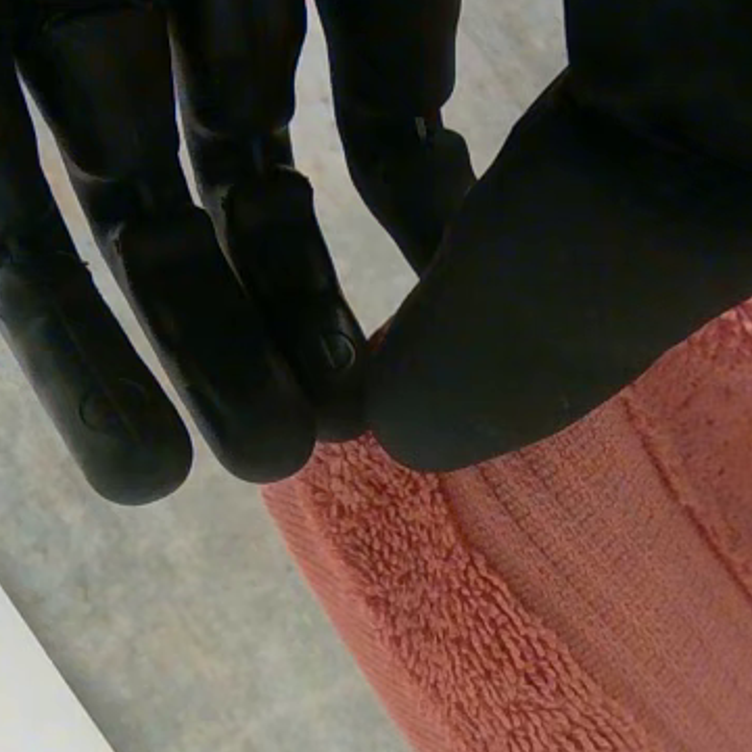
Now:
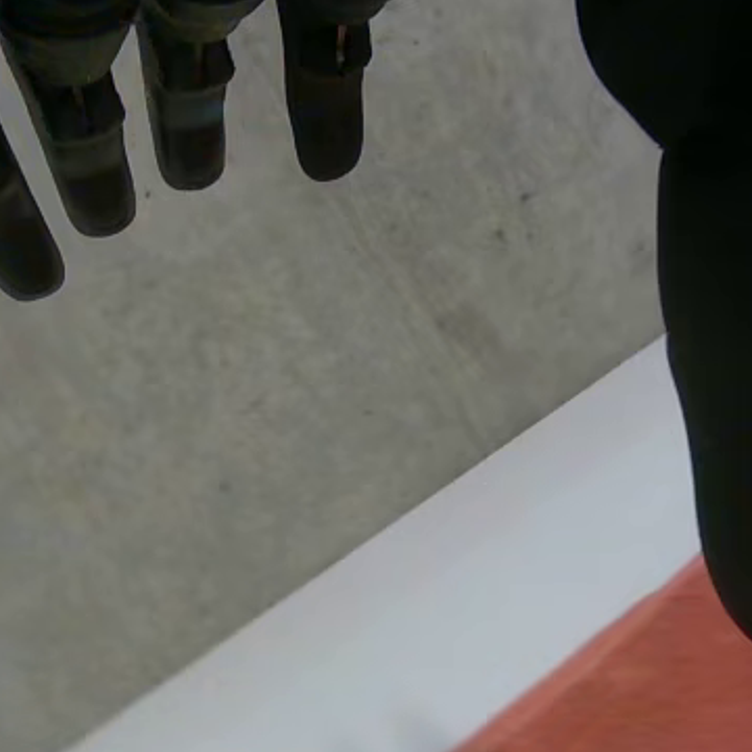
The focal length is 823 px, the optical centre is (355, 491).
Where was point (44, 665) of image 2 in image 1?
[371, 747]
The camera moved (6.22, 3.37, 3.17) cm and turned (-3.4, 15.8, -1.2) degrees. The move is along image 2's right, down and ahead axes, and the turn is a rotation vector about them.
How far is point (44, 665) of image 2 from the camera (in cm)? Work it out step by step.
In image 1: (371, 747)
Lens distortion: small
With the camera's turn undone = (371, 747) rotated by (3.4, -15.8, 1.2) degrees = (136, 700)
Disparity in x = 136 − 44 = 92 px
Pixels from centre = 136 − 355 = -219 px
Depth = (focal length × move right − pixels from centre × move ahead) / disparity = (823 × 6.22 − (-219) × 3.17) / 92 = (5119.06 − (-694.23)) / 92 = 5813.29 / 92 = 63.2 cm
